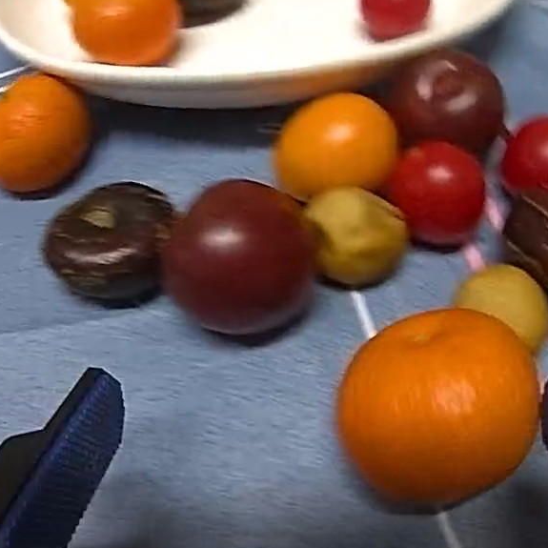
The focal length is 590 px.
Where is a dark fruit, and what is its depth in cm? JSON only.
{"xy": [240, 258], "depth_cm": 13.9}
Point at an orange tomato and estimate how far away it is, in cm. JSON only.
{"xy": [129, 13], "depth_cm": 20.2}
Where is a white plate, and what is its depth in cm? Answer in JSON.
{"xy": [293, 43], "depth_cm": 23.9}
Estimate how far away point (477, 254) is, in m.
0.178
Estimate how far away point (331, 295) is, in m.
0.168
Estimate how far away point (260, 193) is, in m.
0.150
